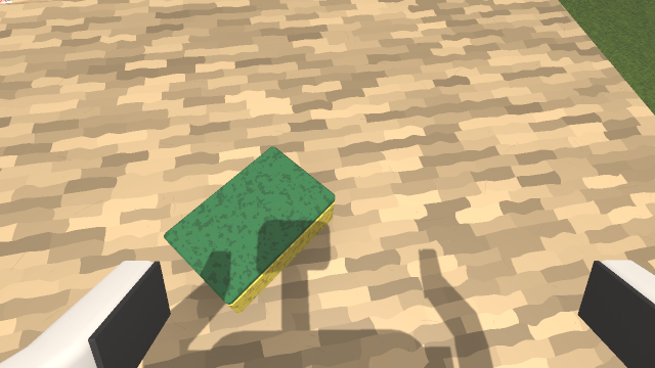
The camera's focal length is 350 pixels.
<question>Less than 0.1 meters from the camera: is that where the sponge at column 253, row 227 is? True or false?</question>
<answer>false</answer>
<question>How distant is the sponge at column 253, row 227 from pixel column 617, row 20? Round it.</question>
<answer>Pixel column 617, row 20 and the sponge at column 253, row 227 are 1.95 meters apart.</answer>
<question>What depth would a depth sensor at the camera report for pixel column 169, row 202? Round it.</question>
<answer>The range from the camera to pixel column 169, row 202 is 0.24 meters.</answer>
<question>Where along the depth axis is pixel column 232, row 170, counting from the camera? Round it.</question>
<answer>Seen from the camera, pixel column 232, row 170 lies at a depth of 0.26 meters.</answer>
<question>Need the camera-distance difference: pixel column 461, row 50 minus pixel column 214, row 147. Round it.</question>
<answer>The distance from the camera to pixel column 461, row 50 minus the distance to pixel column 214, row 147 comes out to 0.07 meters.</answer>
<question>distance camera pixel column 561, row 322
Round it.</question>
<answer>Pixel column 561, row 322 appears at a camera distance of 0.21 meters.</answer>
